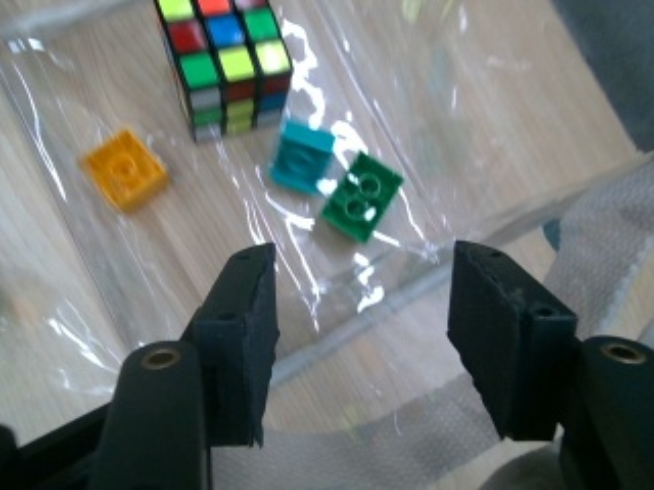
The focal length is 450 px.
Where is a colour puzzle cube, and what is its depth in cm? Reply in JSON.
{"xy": [225, 45], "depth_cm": 21.5}
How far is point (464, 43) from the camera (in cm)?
31.6
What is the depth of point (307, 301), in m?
0.260
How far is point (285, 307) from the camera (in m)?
0.257
